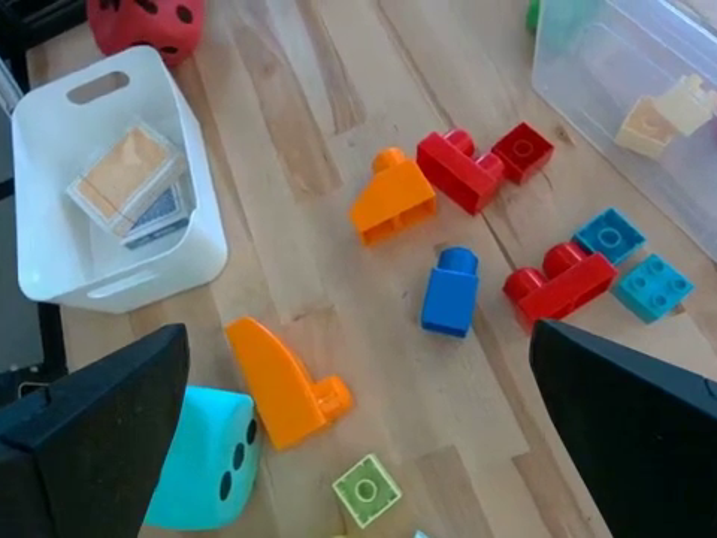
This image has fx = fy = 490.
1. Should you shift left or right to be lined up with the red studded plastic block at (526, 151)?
right
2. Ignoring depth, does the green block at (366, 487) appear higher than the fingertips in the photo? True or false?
false
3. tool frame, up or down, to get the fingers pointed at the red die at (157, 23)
up
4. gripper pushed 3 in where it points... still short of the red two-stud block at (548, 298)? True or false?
true
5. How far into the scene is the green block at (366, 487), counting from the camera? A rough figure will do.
12 in
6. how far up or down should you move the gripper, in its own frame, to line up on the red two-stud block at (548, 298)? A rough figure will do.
3 in down
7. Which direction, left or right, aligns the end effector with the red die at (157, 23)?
left
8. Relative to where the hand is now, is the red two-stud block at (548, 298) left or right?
right
